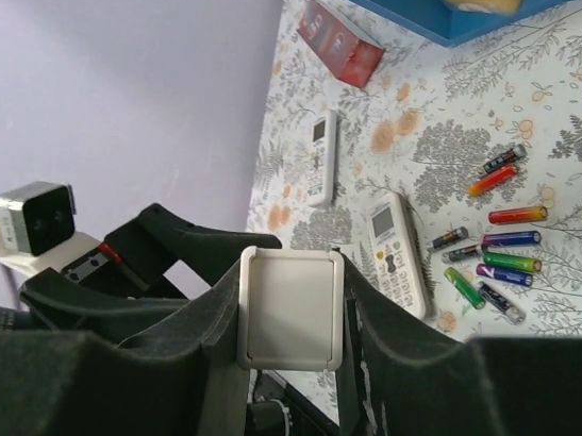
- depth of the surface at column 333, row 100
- 0.595 metres.
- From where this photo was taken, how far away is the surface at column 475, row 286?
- 0.337 metres.
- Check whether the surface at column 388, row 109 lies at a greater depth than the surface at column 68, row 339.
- Yes.
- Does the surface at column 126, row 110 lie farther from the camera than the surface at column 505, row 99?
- Yes.
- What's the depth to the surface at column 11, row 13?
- 0.651 metres.
